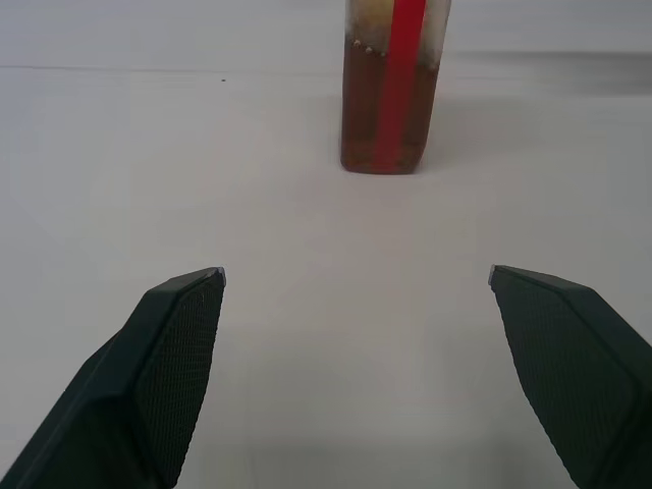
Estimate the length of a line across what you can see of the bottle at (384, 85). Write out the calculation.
Actual size ~ 4.1 cm
Edge pixels: (344, 83), (434, 88)
Size in the image = sqrt((434 - 344)**2 + (88 - 83)**2) = 90 px
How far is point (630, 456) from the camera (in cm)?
5.9
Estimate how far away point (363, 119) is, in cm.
18.8
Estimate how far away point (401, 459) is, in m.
0.099
